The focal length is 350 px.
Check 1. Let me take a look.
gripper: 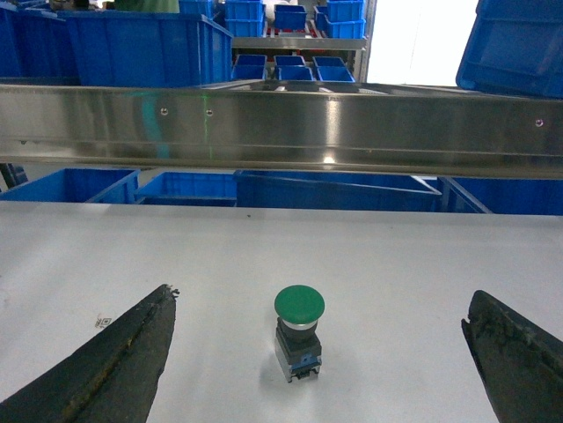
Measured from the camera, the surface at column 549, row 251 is 46 cm away.
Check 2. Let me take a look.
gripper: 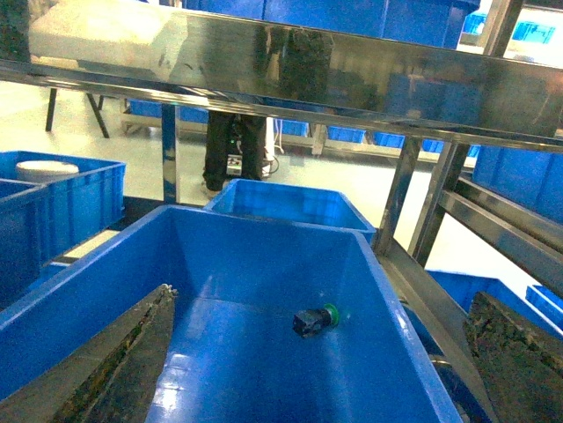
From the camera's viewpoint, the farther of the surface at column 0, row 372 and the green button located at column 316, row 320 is the green button located at column 316, row 320.
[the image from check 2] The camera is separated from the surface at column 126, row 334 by 8 cm.
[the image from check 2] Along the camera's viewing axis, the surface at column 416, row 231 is 104 cm out.
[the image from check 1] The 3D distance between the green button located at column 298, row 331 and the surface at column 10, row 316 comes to 29 cm.
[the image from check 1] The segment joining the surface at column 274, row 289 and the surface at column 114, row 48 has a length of 81 cm.
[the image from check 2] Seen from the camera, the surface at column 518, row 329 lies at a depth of 8 cm.
